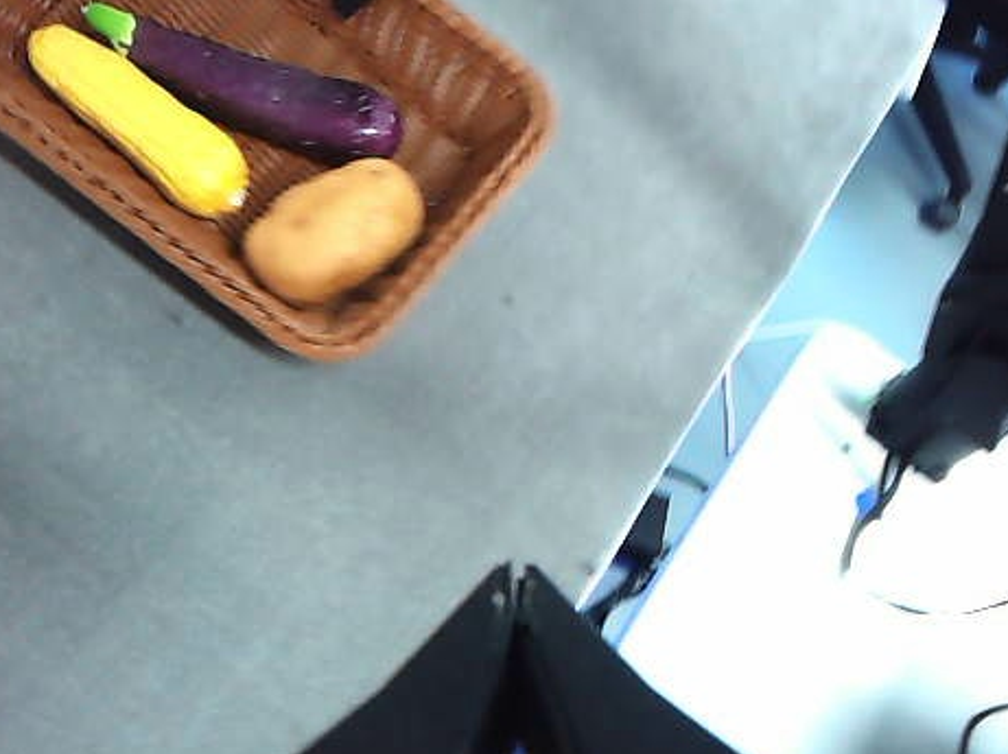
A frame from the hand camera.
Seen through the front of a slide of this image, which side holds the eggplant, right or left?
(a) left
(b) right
a
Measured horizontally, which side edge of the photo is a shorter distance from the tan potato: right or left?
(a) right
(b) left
b
